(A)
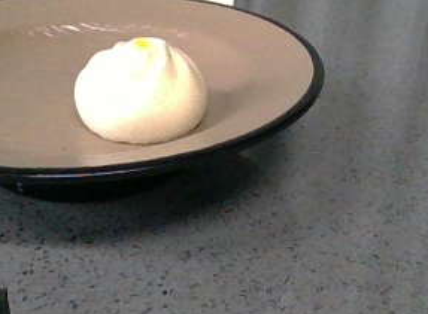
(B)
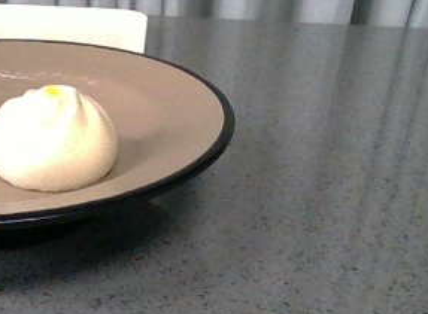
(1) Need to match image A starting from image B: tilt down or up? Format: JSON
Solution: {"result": "down"}
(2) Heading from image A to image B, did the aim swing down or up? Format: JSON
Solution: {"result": "up"}
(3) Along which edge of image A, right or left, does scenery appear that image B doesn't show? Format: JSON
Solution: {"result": "left"}
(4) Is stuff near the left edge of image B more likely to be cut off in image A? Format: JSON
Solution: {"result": "no"}
